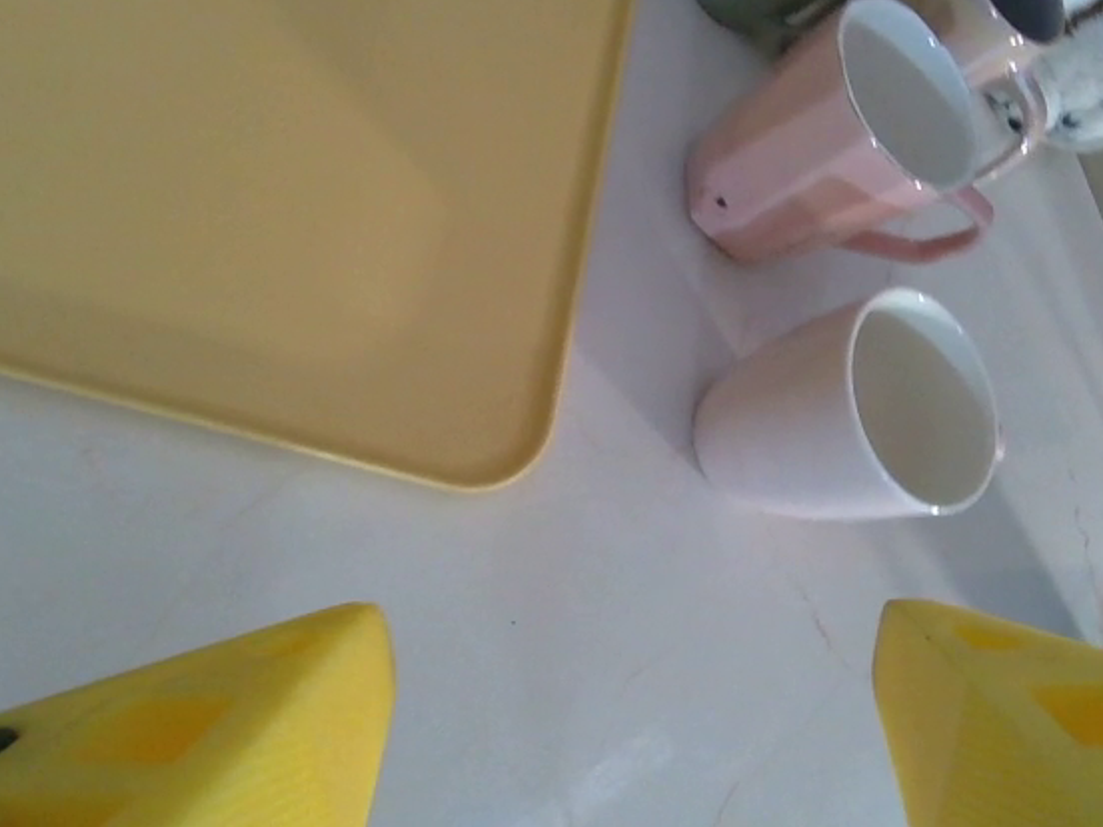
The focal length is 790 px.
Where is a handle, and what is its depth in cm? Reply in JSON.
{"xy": [936, 244], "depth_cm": 35.7}
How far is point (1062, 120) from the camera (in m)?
0.55
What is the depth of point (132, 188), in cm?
24.7
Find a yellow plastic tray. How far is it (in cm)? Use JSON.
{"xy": [296, 108], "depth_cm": 28.3}
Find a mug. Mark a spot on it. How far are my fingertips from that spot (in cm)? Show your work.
Where the fingertips would meet: at (633, 640), depth ≈ 9.4 cm
Mug: at (856, 418), depth ≈ 25.4 cm
Forward = object depth - fingertip depth = 25.4 - 9.4 = 16.0 cm
Right of the fingertips ≈ 7.5 cm
Down from the fingertips ≈ -1.2 cm
Total distance = √(forward² + right² + down²) = √(16.0² + 7.5² + (-1.2)²) = 17.7 cm
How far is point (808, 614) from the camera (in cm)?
35.4
